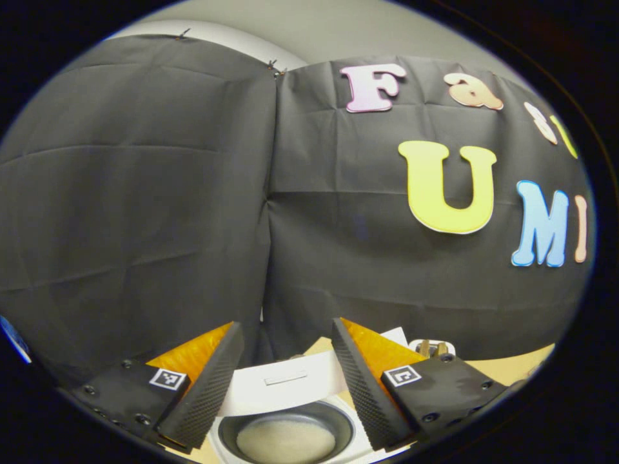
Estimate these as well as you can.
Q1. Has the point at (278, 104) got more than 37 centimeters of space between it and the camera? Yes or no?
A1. Yes.

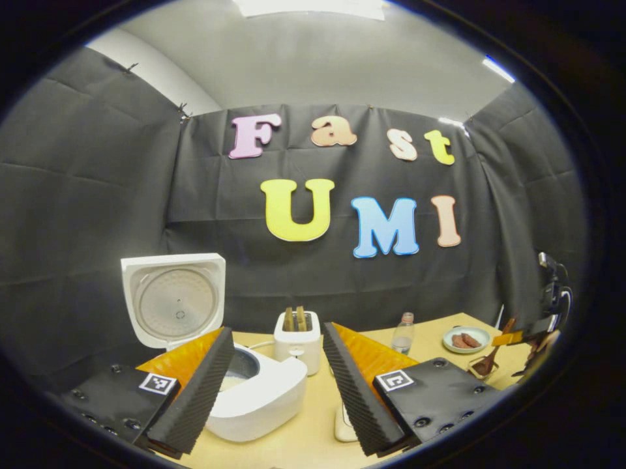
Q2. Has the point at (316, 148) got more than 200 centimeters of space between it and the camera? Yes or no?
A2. No.

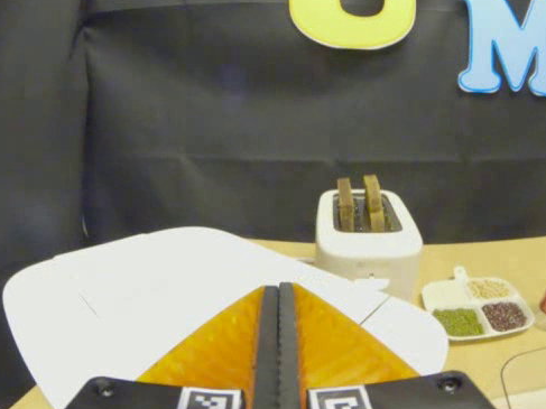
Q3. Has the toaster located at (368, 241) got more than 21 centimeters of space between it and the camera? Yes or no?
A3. Yes.

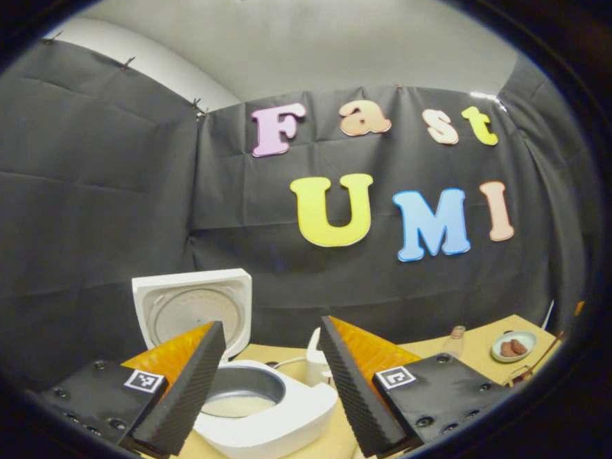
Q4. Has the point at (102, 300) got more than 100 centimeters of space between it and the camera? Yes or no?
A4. No.

